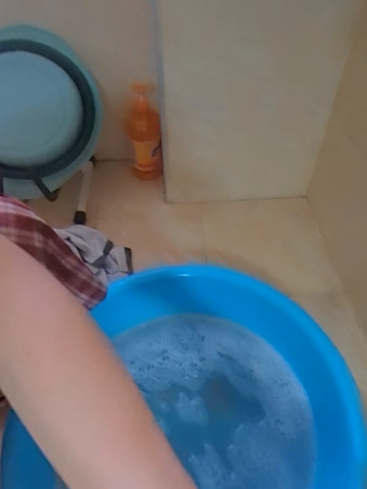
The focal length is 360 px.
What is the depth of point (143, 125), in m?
0.999
